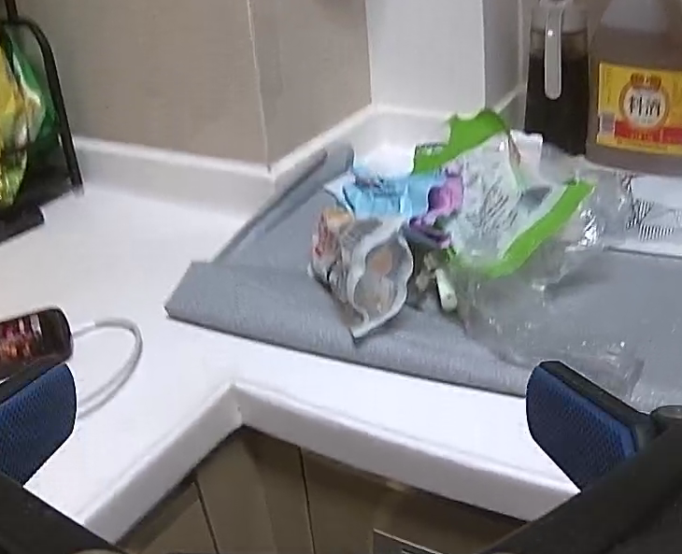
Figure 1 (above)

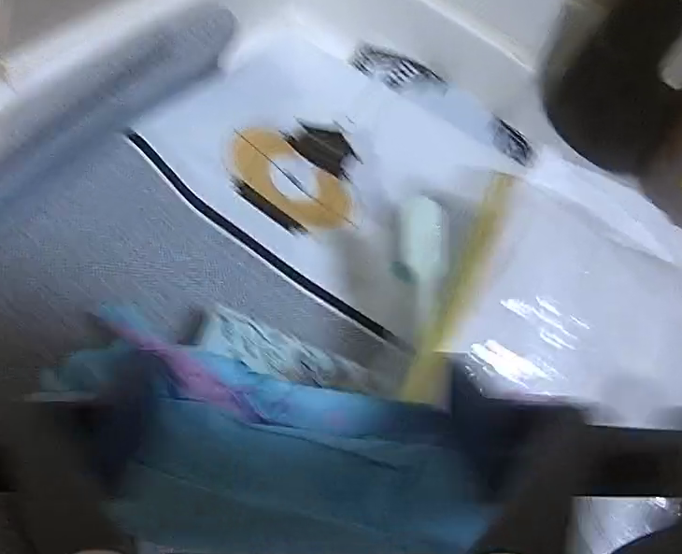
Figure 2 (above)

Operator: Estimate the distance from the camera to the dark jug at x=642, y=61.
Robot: around 36.0 cm
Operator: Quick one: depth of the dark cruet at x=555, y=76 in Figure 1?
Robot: around 73.4 cm
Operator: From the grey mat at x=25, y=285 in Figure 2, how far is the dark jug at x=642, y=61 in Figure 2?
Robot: around 33.8 cm
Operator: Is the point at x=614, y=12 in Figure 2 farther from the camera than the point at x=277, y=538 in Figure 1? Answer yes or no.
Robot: no
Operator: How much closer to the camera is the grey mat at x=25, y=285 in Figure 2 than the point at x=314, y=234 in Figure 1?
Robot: 42.0 cm
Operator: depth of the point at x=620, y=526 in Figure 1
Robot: around 7.0 cm
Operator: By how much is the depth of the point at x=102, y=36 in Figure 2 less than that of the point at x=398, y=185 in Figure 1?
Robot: 30.6 cm
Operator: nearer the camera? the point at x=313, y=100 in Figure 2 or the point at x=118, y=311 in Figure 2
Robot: the point at x=118, y=311 in Figure 2
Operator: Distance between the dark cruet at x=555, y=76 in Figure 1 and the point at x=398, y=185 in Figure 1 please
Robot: around 31.4 cm
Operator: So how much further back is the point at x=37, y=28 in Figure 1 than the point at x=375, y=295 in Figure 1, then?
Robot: around 22.9 cm
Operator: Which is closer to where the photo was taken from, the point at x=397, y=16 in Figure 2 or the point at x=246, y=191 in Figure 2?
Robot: the point at x=246, y=191 in Figure 2
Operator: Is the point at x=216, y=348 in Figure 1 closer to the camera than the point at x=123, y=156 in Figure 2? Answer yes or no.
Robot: no
